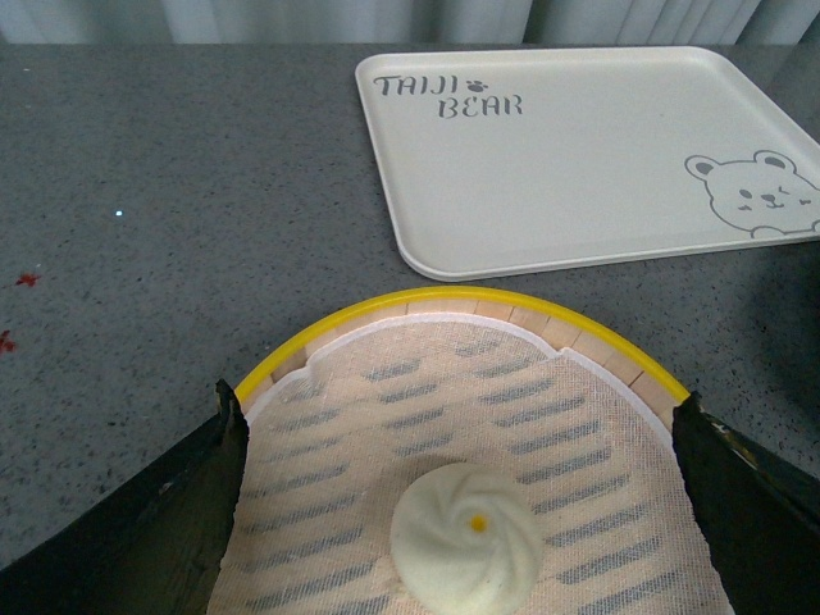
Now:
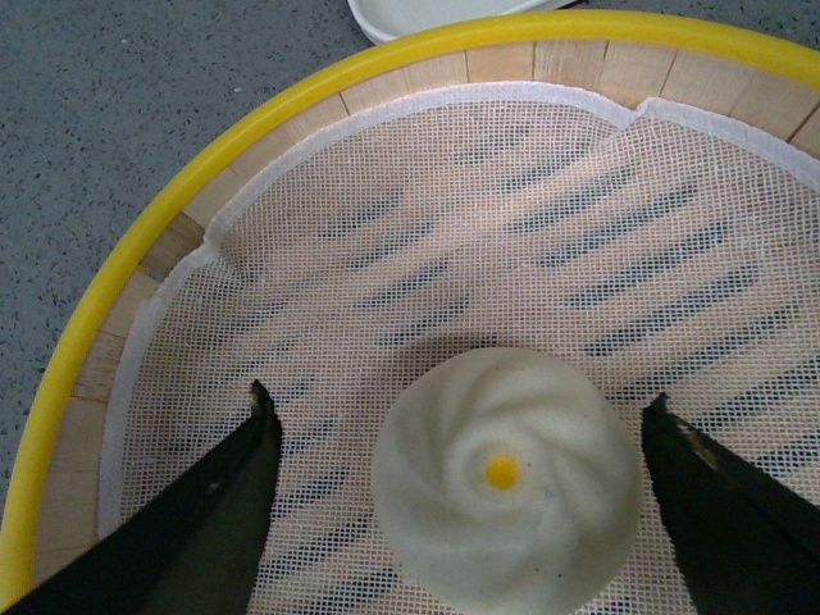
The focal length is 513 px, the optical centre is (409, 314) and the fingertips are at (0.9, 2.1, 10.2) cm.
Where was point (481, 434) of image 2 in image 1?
[469, 502]
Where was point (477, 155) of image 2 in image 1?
[468, 352]
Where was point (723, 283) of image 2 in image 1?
[593, 455]
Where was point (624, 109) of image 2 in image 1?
[553, 349]
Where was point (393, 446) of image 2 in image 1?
[416, 507]
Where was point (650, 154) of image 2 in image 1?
[562, 375]
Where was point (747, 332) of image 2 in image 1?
[603, 484]
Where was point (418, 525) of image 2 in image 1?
[424, 552]
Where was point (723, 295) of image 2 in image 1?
[592, 461]
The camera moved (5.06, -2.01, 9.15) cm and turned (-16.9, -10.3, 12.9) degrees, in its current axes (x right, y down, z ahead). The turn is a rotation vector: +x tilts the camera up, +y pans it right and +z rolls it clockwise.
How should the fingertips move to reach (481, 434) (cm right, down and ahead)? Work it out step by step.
Same point in image 1: (469, 502)
Lens distortion: small
Corrected for the turn = (469, 502) rotated by (16.9, 10.3, -12.9) degrees = (583, 320)
Shift in y = 320 - 434 = -114 px
Pixels from centre = 320 - 314 = 6 px
Depth = (focal length · move down - pixels from centre · move ahead) / shift = (513 · (-2.01) - 6 · 9.15) / (-114) = (-1031.13 - 54.9) / (-114) = -1086.03 / (-114) = 9.5 cm
Right of the camera = (x - centre x) · depth / focal length = (481 - 409) · 9.5 / 513 = 1.3 cm
Down from the camera = (y - centre y) · depth / focal length = (434 - 314) · 9.5 / 513 = 2.2 cm
Offset = (right, down, depth) - fingertips = (1.3, 2.2, 9.5) - (0.9, 2.1, 10.2) = (0.4, 0.1, -0.7) cm
If I closed now, would that point be between the fingertips? yes
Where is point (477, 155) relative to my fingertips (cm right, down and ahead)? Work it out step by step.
Same point in image 1: (468, 352)
Lens distortion: small
Corrected for the turn = (468, 352) rotated by (16.9, 10.3, -12.9) degrees = (557, 172)
Shift in x = 557 - 477 = 80 px
Pixels from centre = 557 - 409 = 148 px
Depth = (focal length · move right - pixels from centre · move ahead) / shift = (513 · 5.06 - 148 · 9.15) / 80 = (2595.78 - 1354.2) / 80 = 1241.58 / 80 = 15.5 cm
Right of the camera = (x - centre x) · depth / focal length = (477 - 409) · 15.5 / 513 = 2.1 cm
Down from the camera = (y - centre y) · depth / focal length = (155 - 314) · 15.5 / 513 = -4.8 cm
Offset = (right, down, depth) - fingertips = (2.1, -4.8, 15.5) - (0.9, 2.1, 10.2) = (1.2, -6.9, 5.3) cm
If I closed now, would that point be between the fingertips? no
